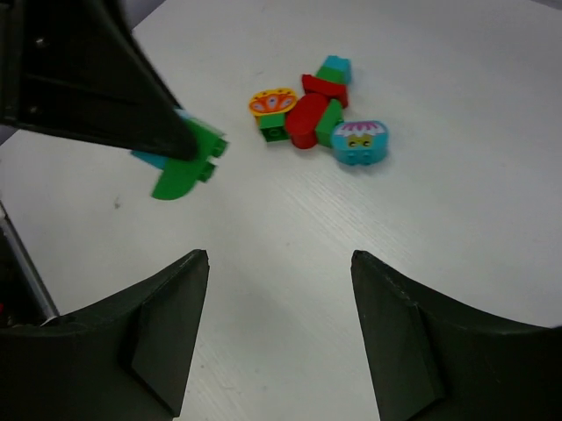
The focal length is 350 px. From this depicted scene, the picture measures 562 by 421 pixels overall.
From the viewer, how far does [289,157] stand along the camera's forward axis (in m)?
0.429

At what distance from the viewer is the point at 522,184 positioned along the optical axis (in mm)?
347

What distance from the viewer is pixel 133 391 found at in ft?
0.255

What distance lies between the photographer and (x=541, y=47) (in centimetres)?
40.0

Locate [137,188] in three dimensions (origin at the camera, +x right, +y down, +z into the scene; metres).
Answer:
(-0.192, -0.029, 0.471)

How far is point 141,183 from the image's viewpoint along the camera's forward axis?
47.2 cm

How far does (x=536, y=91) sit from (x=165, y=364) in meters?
0.462

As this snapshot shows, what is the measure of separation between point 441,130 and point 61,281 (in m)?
0.505

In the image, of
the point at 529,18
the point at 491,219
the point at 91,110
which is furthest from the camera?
the point at 529,18

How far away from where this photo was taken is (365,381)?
0.316 meters

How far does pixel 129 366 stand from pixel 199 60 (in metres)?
0.542

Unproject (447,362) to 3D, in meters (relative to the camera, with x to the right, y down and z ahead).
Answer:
(0.031, 0.028, 0.063)

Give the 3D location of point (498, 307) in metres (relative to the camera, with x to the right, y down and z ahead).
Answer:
(0.201, 0.090, 0.311)

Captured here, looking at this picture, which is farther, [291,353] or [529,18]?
[529,18]

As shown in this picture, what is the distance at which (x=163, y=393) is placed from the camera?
9.6 centimetres

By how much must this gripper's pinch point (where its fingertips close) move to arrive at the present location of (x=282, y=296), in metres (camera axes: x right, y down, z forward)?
(0.005, 0.072, 0.216)

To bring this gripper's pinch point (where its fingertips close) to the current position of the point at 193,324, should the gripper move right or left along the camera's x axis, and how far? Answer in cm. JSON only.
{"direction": "left", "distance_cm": 3.1}

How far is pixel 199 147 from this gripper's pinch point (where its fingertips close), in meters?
0.073

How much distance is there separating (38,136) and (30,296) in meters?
0.278

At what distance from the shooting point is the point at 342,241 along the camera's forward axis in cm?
37.2

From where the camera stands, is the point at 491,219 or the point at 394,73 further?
the point at 394,73

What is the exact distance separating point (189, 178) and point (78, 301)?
34.2cm

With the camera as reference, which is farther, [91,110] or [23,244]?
[23,244]

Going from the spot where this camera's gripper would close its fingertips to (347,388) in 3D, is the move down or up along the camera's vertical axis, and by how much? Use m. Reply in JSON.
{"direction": "down", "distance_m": 0.145}

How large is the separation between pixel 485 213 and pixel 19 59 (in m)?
0.381

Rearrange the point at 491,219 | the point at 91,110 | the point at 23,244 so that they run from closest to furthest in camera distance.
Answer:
the point at 91,110, the point at 491,219, the point at 23,244

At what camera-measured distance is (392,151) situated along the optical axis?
39.7 centimetres
